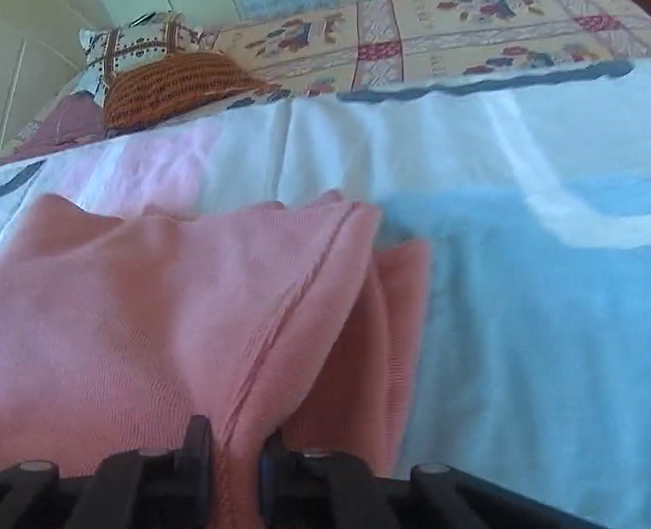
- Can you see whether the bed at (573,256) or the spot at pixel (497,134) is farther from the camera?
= spot at pixel (497,134)
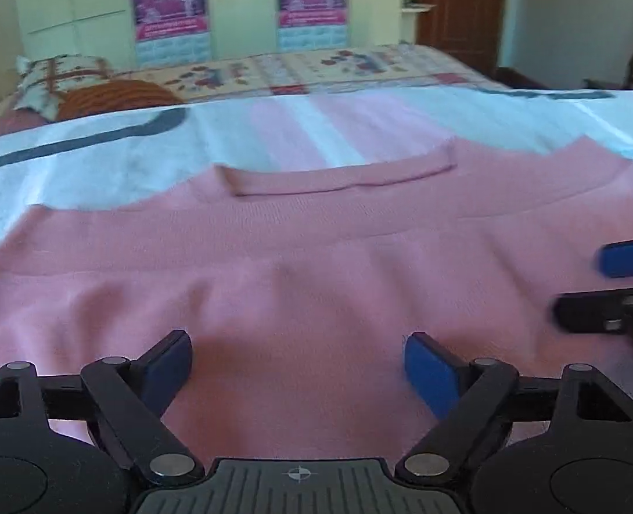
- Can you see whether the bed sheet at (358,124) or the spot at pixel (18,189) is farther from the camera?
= bed sheet at (358,124)
